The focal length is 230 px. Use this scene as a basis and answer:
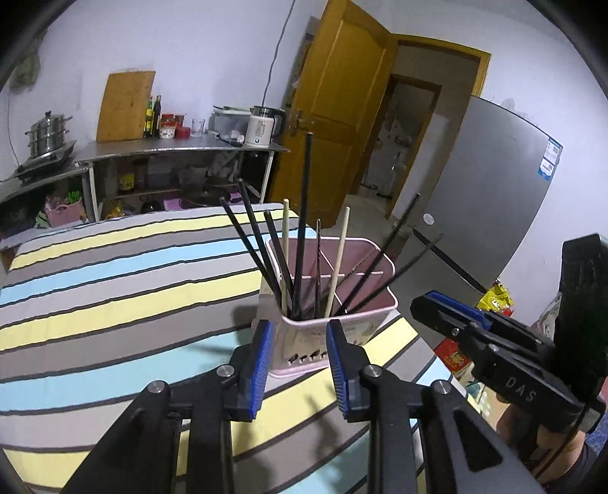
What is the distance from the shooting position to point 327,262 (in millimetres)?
275

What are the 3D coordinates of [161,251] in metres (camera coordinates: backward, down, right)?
(-0.374, -0.026, -0.257)

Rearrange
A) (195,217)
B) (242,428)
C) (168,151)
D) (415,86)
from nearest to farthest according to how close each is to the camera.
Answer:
(242,428) → (195,217) → (168,151) → (415,86)

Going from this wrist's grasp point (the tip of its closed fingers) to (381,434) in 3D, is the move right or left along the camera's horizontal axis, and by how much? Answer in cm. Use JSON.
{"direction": "right", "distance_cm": 2.2}

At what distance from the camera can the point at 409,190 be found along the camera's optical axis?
264.9cm

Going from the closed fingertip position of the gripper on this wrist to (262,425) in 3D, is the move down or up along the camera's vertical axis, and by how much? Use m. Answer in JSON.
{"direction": "down", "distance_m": 0.139}

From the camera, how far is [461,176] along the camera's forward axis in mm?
797

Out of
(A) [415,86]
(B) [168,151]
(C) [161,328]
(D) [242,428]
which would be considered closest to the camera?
(D) [242,428]

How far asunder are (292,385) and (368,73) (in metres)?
1.95

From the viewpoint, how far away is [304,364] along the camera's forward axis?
0.27m

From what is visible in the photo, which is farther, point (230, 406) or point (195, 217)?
point (195, 217)

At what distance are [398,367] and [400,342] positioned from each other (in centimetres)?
5.2

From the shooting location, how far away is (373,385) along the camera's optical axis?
6.9 cm

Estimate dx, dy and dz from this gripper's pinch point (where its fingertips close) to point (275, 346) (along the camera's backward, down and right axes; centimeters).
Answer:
(-10.8, 5.2, -2.7)

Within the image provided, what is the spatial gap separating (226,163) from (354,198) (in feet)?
7.44

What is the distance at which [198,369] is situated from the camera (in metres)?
0.24

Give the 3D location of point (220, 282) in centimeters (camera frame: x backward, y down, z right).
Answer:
(-36.2, 2.7, -13.1)

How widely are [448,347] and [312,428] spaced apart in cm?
119.2

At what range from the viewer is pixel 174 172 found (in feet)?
4.09

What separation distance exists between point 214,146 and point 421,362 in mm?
1219

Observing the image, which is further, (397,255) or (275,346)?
(397,255)

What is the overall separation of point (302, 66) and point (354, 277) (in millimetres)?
1613

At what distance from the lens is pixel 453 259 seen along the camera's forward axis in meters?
0.92

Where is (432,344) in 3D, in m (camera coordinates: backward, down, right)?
(-1.107, 0.444, 0.736)

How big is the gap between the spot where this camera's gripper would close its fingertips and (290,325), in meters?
0.08

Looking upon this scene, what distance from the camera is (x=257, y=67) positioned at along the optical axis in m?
1.15
